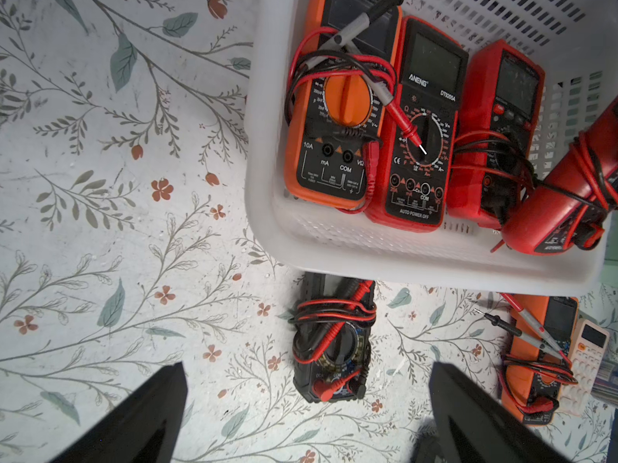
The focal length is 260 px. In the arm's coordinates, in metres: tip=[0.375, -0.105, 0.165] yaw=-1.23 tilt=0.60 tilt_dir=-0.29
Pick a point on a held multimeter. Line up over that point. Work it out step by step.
Held multimeter: at (576, 170)
Going straight down, the gripper lands at: (241, 291)
Offset right in the image ≈ 0.222 m
Offset up in the image ≈ 0.091 m
Image right, in the arm's axes = (cos(yaw), sin(yaw)) = (cos(-1.23), sin(-1.23)) = (0.334, -0.942)
Image up, in the arm's axes = (-sin(yaw), cos(yaw)) = (0.942, 0.334)
Move = offset right × image right + offset up × image up = 0.222 × (0.334, -0.942) + 0.091 × (0.942, 0.334) = (0.160, -0.179) m
Target = tip + move = (0.375, -0.105) + (0.160, -0.179) = (0.535, -0.284) m
Length of the move = √(0.160² + (-0.179)²) = 0.240 m
Lined up before the move (within 0.02 m)? 0.240 ≥ 0.02, so no
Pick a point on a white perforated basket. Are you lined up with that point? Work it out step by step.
White perforated basket: at (415, 270)
Going straight down, the gripper lands at: (241, 291)
Offset right in the image ≈ 0.096 m
Offset up in the image ≈ 0.025 m
Image right, in the arm's axes = (cos(yaw), sin(yaw)) = (cos(-1.23), sin(-1.23)) = (0.334, -0.942)
Image up, in the arm's axes = (-sin(yaw), cos(yaw)) = (0.942, 0.334)
Move = offset right × image right + offset up × image up = 0.096 × (0.334, -0.942) + 0.025 × (0.942, 0.334) = (0.056, -0.082) m
Target = tip + move = (0.375, -0.105) + (0.056, -0.082) = (0.431, -0.187) m
Length of the move = √(0.056² + (-0.082)²) = 0.099 m
Lined up (within 0.02 m)? 0.099 ≥ 0.02, so no
